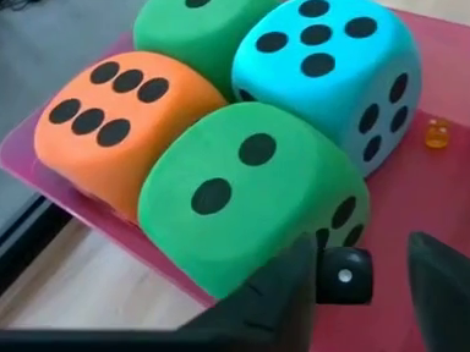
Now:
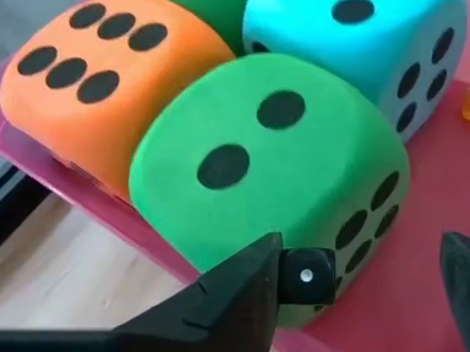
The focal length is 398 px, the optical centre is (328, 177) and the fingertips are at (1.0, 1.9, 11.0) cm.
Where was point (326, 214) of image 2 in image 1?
[291, 232]
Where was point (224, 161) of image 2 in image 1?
[212, 192]
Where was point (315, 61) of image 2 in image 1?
[286, 108]
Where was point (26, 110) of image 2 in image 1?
[56, 153]
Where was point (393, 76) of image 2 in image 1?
[353, 116]
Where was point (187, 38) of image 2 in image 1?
[185, 90]
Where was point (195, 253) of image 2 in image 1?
[190, 267]
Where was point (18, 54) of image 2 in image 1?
[49, 106]
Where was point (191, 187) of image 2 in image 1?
[186, 213]
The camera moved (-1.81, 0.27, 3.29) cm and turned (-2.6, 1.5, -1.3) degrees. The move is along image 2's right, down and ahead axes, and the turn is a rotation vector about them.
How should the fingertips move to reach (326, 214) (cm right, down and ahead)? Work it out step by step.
Same point in image 1: (291, 232)
Lens distortion: small
Corrected for the turn = (291, 232) rotated by (2.6, -1.5, 1.3) degrees = (280, 213)
Disparity in x = 280 − 326 = -46 px
Pixels from centre = 280 − 328 = -48 px
Depth = (focal length × move right − pixels from centre × move ahead) ÷ disparity = (398 × (-1.81) − (-48) × 3.29) ÷ (-46) = (-720.38 − (-157.92)) ÷ (-46) = -562.46 ÷ (-46) = 12.2 cm
Right of the camera = (x − centre x) × depth ÷ focal length = (326 − 328) × 12.2 ÷ 398 = -0.1 cm
Down from the camera = (y − centre y) × depth ÷ focal length = (214 − 177) × 12.2 ÷ 398 = 1.1 cm
From the fingertips = (right, down, depth) − fingertips = (-0.1, 1.1, 12.2) − (1.0, 1.9, 11.0) = (-1.1, -0.8, 1.2) cm
Between the fingers? maybe
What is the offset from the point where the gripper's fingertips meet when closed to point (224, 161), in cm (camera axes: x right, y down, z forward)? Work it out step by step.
Same point in image 1: (212, 192)
Lens distortion: small
Corrected for the turn = (212, 192) rotated by (2.6, -1.5, 1.3) degrees = (201, 171)
Disparity in x = 201 − 224 = -23 px
Pixels from centre = 201 − 328 = -127 px
Depth = (focal length × move right − pixels from centre × move ahead) ÷ disparity = (398 × (-1.81) − (-127) × 3.29) ÷ (-23) = (-720.38 − (-417.83)) ÷ (-23) = -302.55 ÷ (-23) = 13.2 cm
Right of the camera = (x − centre x) × depth ÷ focal length = (224 − 328) × 13.2 ÷ 398 = -3.4 cm
Down from the camera = (y − centre y) × depth ÷ focal length = (161 − 177) × 13.2 ÷ 398 = -0.5 cm
From the fingertips = (right, down, depth) − fingertips = (-3.4, -0.5, 13.2) − (1.0, 1.9, 11.0) = (-4.4, -2.4, 2.2) cm
Between the fingers? no
